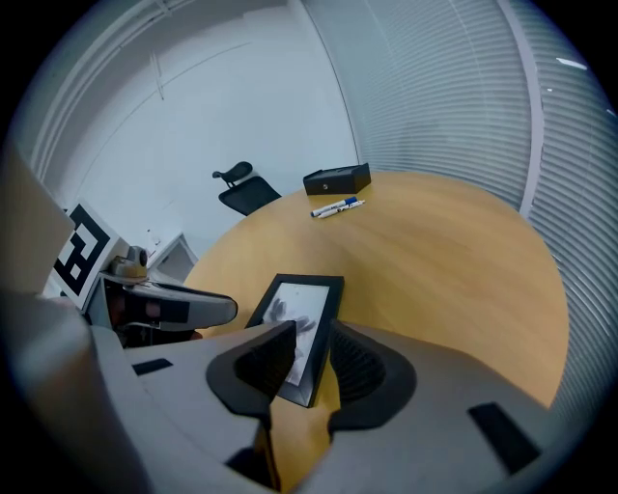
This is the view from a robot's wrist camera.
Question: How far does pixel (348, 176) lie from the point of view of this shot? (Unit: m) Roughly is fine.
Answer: 0.47 m.

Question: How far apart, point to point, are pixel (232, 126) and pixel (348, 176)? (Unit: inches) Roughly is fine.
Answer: It comes to 48 in.

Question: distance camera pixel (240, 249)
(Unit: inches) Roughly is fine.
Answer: Its depth is about 16 in.

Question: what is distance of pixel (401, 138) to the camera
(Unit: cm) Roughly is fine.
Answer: That's 63 cm.

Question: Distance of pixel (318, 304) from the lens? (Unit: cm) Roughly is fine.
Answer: 18 cm.

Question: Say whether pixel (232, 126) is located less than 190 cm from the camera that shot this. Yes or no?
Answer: Yes.

